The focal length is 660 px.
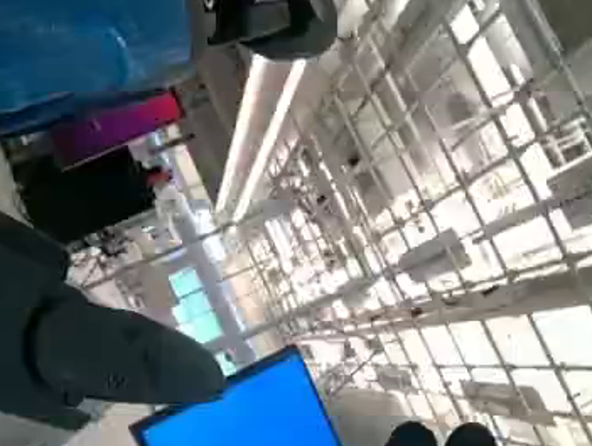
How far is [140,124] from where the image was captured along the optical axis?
1.57m

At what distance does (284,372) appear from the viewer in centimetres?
113.8

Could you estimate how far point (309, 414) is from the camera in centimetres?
114.4

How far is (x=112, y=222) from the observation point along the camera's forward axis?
1.72 meters

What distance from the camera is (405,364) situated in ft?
18.61

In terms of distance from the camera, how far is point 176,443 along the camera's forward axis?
1.07m

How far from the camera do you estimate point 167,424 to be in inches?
42.11

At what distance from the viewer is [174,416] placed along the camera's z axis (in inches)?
42.31
